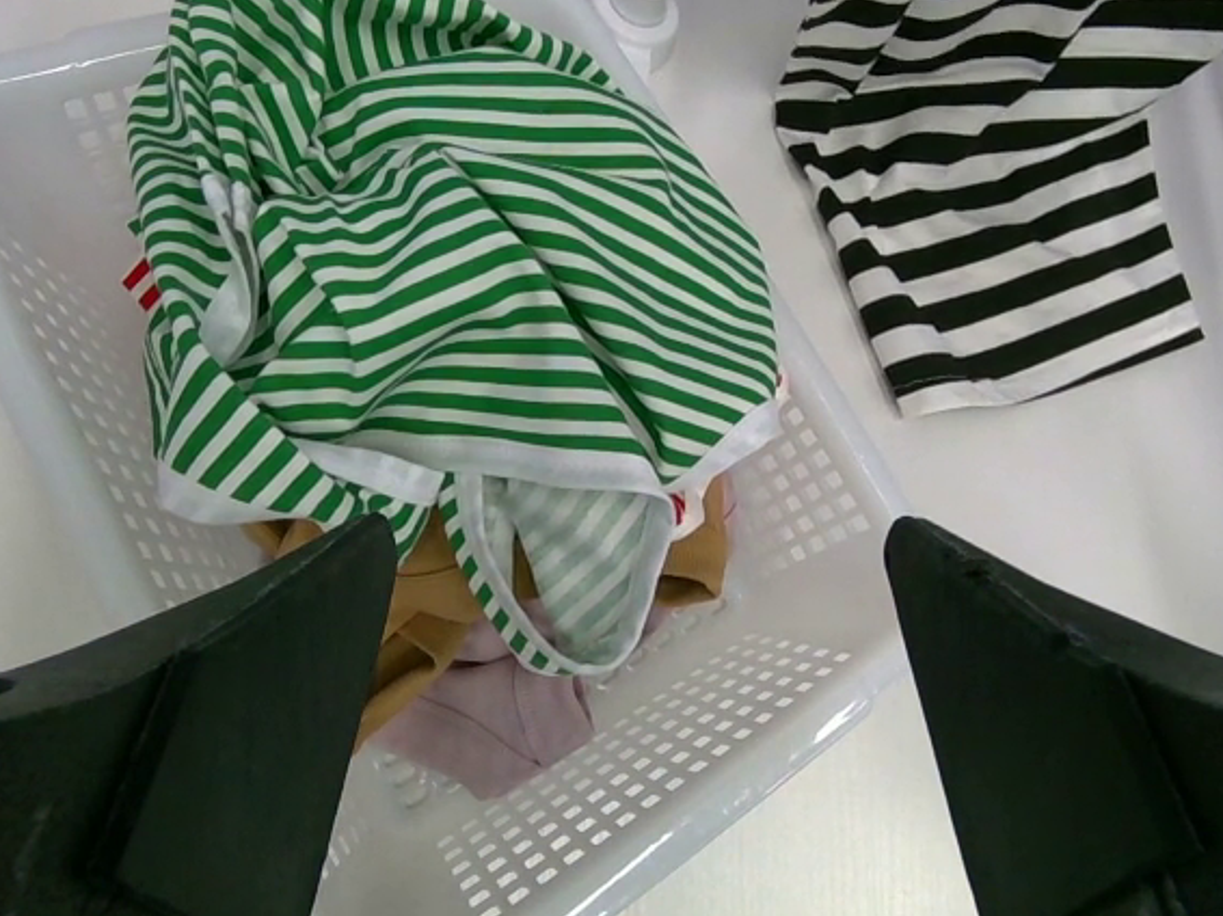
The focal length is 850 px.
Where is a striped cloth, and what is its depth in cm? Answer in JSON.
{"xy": [461, 286], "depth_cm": 24.9}
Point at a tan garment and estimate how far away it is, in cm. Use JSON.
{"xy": [431, 614], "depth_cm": 30.7}
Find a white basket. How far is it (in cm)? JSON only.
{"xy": [737, 692], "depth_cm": 33.7}
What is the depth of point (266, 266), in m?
0.246
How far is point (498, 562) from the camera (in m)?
0.292
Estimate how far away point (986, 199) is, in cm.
56.1
